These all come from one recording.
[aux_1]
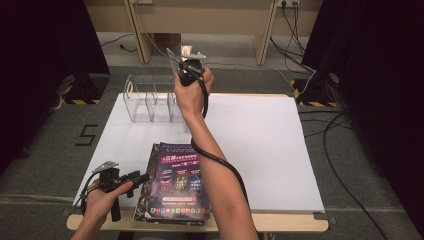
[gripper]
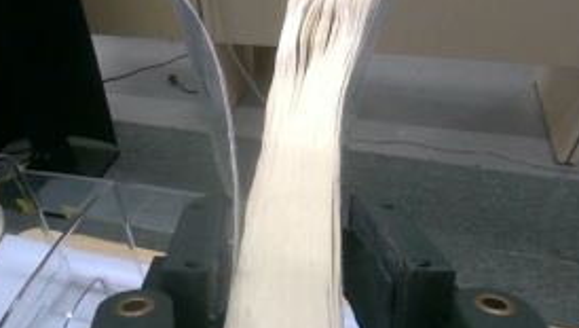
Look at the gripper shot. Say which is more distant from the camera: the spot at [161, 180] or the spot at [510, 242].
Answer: the spot at [161, 180]
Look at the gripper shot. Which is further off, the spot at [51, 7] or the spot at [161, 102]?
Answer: the spot at [161, 102]
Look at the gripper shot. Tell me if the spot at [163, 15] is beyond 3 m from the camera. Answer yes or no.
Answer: no
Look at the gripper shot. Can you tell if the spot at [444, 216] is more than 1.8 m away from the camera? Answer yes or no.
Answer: no
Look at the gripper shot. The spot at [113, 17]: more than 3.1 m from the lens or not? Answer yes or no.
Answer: no
